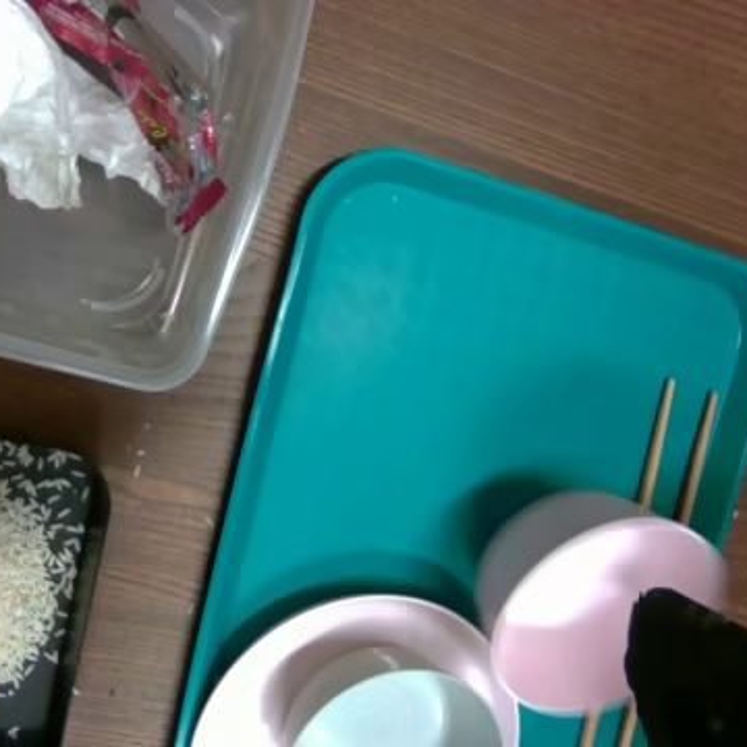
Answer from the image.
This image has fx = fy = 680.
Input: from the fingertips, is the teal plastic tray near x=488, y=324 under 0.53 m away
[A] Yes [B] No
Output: [A] Yes
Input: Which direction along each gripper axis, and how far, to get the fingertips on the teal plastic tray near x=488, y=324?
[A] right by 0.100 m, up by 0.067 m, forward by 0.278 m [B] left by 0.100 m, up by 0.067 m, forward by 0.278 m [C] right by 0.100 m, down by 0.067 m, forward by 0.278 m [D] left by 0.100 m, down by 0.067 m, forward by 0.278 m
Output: [C] right by 0.100 m, down by 0.067 m, forward by 0.278 m
